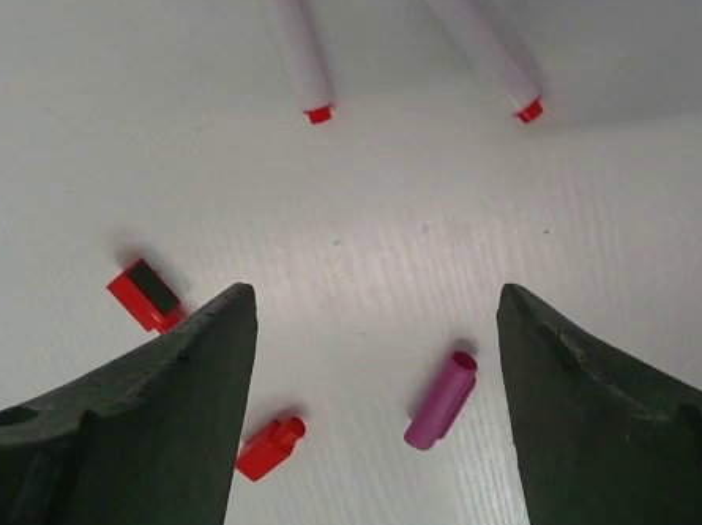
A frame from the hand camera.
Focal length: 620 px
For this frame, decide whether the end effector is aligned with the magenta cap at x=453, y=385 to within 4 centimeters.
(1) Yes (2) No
2
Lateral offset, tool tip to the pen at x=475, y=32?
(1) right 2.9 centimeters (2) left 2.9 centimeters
1
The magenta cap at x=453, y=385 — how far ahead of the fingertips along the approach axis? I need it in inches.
0.5 inches
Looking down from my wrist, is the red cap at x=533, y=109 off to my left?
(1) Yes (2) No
2
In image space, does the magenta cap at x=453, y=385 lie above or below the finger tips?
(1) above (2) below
2
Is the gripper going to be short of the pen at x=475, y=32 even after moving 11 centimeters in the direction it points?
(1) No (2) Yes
1
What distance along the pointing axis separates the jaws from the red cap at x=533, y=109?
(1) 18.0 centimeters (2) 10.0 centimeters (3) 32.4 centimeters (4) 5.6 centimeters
4
